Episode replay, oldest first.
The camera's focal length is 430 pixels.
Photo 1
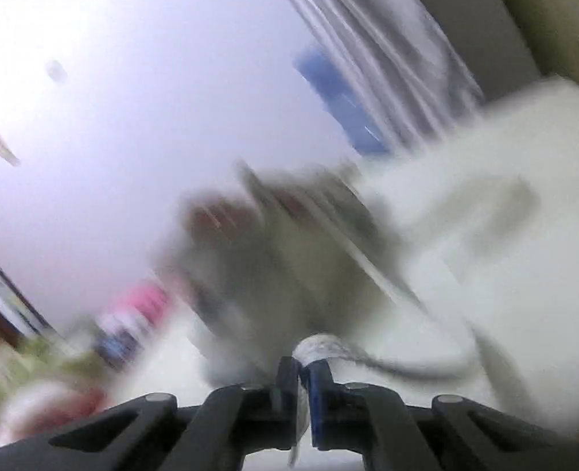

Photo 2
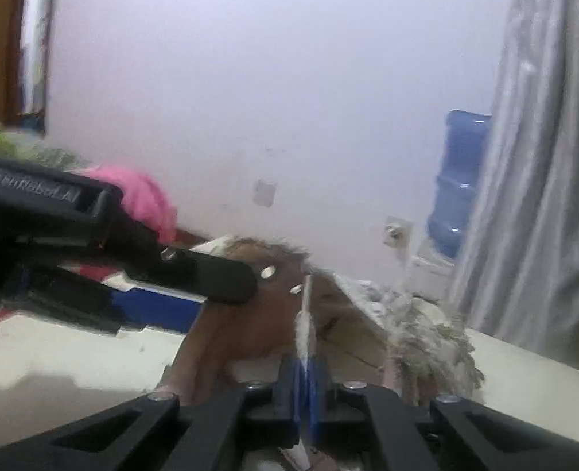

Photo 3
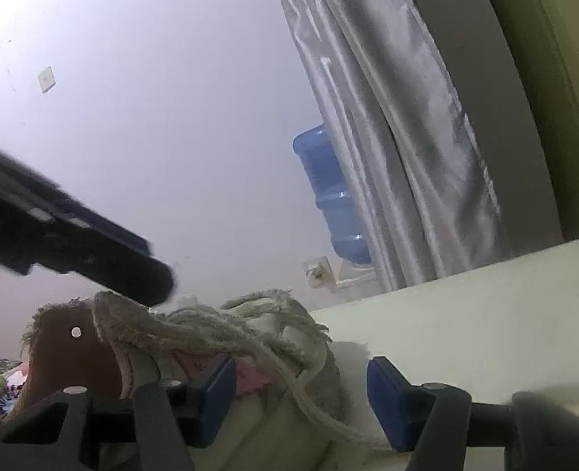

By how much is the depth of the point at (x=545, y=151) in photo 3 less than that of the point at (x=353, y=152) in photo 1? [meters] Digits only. 0.55
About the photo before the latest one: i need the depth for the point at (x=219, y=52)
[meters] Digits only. 1.60
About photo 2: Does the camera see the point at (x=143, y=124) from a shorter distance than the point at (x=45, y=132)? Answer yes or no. yes
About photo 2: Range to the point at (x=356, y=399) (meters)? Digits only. 0.09
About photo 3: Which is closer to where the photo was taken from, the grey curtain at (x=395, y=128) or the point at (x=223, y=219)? grey curtain at (x=395, y=128)
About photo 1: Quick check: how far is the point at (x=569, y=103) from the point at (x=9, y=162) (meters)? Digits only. 2.41
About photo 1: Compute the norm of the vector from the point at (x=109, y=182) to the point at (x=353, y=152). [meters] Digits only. 1.12
